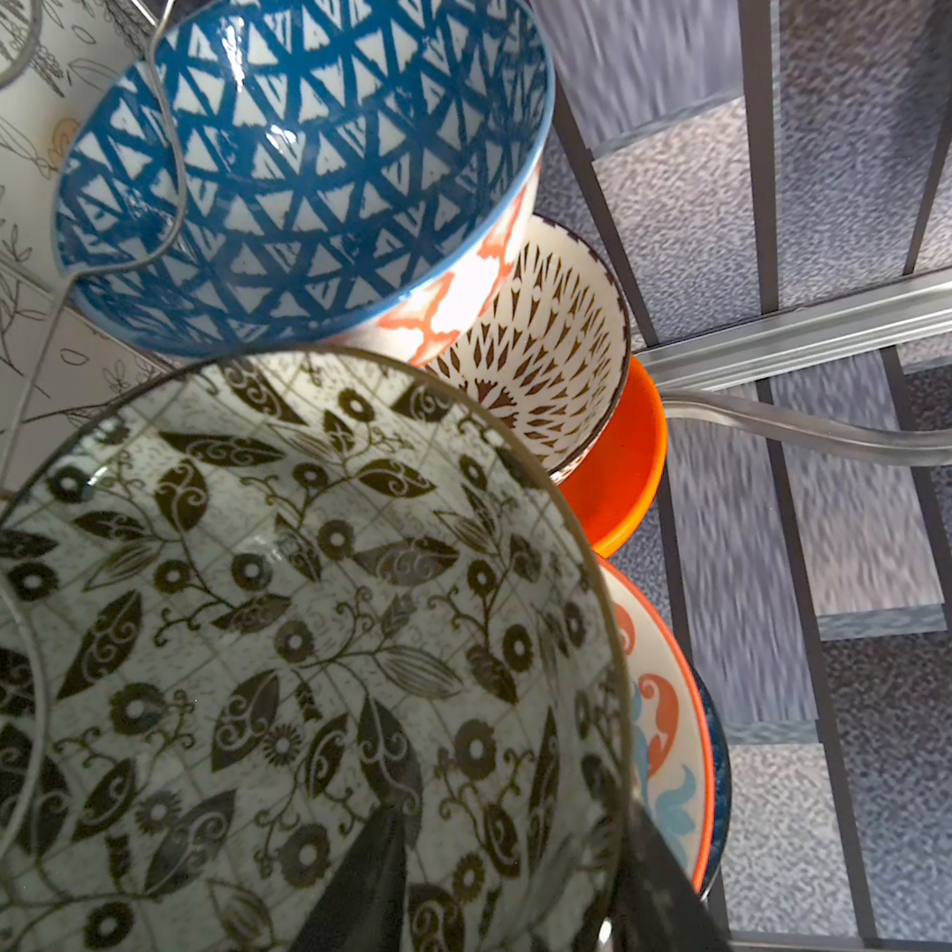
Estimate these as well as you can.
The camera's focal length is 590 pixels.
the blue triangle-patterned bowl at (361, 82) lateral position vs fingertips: 4.2 cm to the left
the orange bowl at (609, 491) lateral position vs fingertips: 4.5 cm to the right
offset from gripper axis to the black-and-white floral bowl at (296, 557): 4.4 cm to the left and 2.1 cm up
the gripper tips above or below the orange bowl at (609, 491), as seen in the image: below
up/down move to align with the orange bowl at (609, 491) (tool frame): 2.4 cm down
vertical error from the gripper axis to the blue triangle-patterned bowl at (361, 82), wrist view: 11.1 cm up
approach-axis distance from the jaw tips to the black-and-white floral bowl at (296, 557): 4.4 cm
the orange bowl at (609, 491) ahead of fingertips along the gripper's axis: 16.9 cm
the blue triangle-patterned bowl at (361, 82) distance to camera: 17.2 cm
